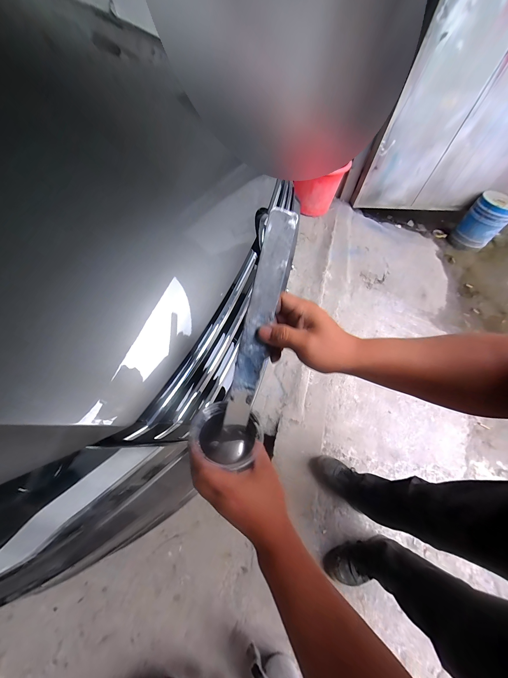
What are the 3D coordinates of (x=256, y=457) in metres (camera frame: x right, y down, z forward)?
(0.003, 0.151, 0.312)

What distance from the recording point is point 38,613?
0.74 metres

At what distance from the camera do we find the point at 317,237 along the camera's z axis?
1.80 m

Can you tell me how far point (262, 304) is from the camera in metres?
0.28

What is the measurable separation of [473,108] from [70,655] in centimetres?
316.9

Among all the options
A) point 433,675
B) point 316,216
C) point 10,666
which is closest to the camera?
point 10,666

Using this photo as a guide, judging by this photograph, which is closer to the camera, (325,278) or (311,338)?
(311,338)

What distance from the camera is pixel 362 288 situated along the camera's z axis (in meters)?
1.56

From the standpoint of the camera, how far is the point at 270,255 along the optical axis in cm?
26.6

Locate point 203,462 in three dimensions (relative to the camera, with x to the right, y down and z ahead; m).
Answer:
(-0.059, 0.145, 0.288)

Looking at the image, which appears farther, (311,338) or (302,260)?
(302,260)

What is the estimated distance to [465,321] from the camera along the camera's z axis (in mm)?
1651

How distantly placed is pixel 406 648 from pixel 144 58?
8.438 feet

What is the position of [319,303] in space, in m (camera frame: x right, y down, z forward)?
(0.367, -0.198, 1.377)

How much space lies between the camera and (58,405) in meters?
1.29

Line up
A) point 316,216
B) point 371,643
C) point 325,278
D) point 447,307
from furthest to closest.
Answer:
1. point 316,216
2. point 447,307
3. point 325,278
4. point 371,643

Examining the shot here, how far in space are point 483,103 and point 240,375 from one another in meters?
2.42

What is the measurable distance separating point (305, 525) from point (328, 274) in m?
1.34

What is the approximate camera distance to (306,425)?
1072mm

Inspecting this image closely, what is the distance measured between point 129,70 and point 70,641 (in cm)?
232.2

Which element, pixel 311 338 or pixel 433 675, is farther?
pixel 433 675

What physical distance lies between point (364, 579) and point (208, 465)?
0.92 meters

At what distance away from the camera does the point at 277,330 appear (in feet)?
0.90
